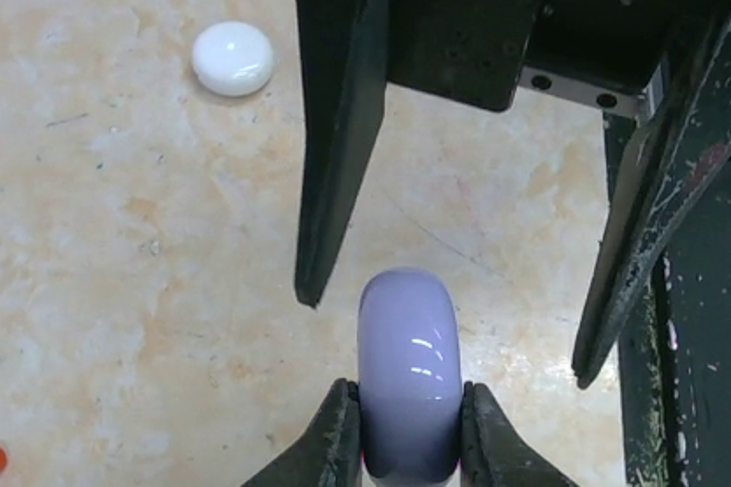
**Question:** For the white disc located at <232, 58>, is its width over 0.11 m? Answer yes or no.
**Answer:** no

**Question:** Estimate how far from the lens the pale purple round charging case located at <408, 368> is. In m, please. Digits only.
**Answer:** 0.127

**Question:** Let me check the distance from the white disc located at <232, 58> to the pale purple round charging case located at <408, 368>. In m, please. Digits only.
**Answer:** 0.344

